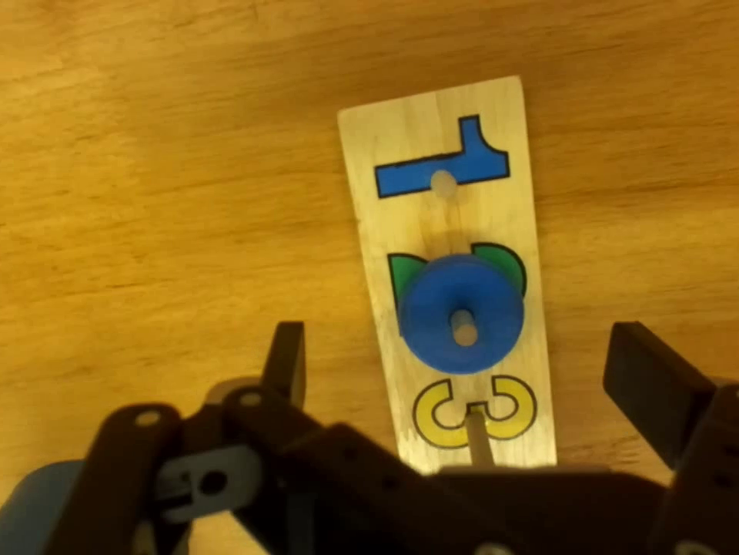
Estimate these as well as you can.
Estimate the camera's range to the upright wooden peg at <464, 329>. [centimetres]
roughly 16.9 centimetres
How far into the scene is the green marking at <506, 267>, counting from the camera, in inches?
roughly 7.1 inches
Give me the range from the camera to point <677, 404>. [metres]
roughly 0.130 metres
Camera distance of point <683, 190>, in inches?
roughly 7.0 inches
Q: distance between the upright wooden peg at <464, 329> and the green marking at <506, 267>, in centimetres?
roughly 2.7 centimetres
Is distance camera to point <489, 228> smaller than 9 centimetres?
no
